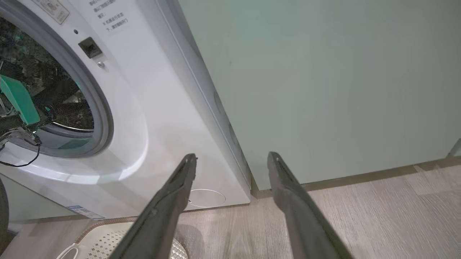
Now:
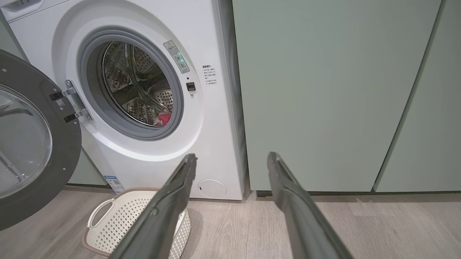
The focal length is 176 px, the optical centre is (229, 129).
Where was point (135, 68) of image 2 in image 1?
hidden
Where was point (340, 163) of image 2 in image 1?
[404, 128]
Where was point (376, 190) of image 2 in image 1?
[454, 154]
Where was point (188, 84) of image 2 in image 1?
[83, 44]
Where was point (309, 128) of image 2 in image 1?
[351, 76]
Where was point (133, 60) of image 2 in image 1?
hidden
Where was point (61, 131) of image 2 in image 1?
out of view
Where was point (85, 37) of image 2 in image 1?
out of view
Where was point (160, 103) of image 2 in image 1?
hidden
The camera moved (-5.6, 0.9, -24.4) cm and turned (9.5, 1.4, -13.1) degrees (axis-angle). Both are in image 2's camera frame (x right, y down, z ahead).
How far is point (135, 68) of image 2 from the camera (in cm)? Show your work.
Same point in image 1: hidden, so can't triangulate
Depth by eye ~ 79.7 cm
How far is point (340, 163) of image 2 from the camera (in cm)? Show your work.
Same point in image 1: (404, 128)
Lens distortion: too large to triangulate
Depth by eye ~ 53.8 cm
